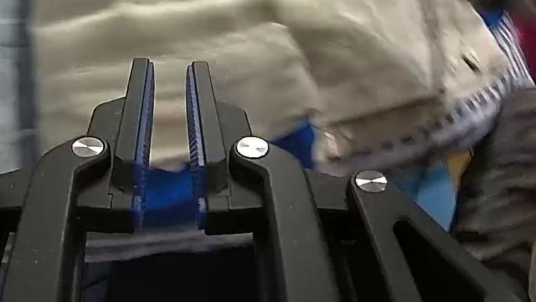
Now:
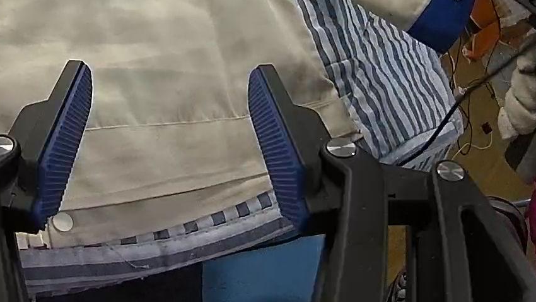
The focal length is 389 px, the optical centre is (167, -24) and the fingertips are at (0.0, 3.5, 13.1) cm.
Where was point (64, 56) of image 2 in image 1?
out of view
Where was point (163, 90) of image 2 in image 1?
[389, 13]
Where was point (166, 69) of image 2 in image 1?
out of view
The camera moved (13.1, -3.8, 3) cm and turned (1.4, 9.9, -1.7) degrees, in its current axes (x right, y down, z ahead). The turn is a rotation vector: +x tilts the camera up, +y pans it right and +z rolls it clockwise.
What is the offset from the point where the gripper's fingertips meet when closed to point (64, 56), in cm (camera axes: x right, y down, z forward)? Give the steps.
Match in image 1: out of view, so can't triangulate
Depth ≈ 25.9 cm
Right of the camera ≈ -7.2 cm
Down from the camera ≈ 5.6 cm
Offset = (right, down, depth) - fingertips = (-7.2, 5.6, 25.9) - (0.0, 3.5, 13.1) = (-7.2, 2.1, 12.8) cm
Between the fingers? no
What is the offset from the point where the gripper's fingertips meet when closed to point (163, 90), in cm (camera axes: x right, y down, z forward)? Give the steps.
Match in image 1: (389, 13)
Lens distortion: too large to triangulate
Depth ≈ 27.9 cm
Right of the camera ≈ -0.3 cm
Down from the camera ≈ 8.4 cm
Offset = (right, down, depth) - fingertips = (-0.3, 8.4, 27.9) - (0.0, 3.5, 13.1) = (-0.3, 4.9, 14.8) cm
Between the fingers? no
